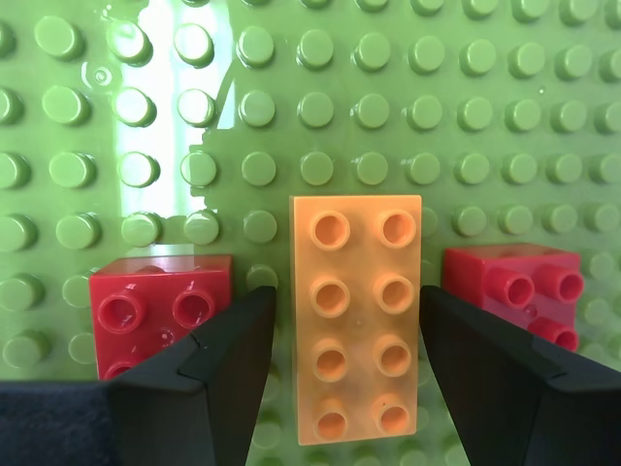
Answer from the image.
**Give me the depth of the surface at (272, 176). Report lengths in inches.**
It's about 4.2 inches away.

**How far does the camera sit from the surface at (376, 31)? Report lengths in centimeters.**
About 10.8 centimeters.

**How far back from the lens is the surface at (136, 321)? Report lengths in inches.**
It's roughly 3.5 inches from the lens.

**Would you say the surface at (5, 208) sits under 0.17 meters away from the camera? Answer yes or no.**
Yes

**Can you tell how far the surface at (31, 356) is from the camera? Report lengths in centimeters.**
Somewhere near 10.5 centimeters.

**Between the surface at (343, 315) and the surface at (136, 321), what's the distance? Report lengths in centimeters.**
Somewhere around 5.0 centimeters.

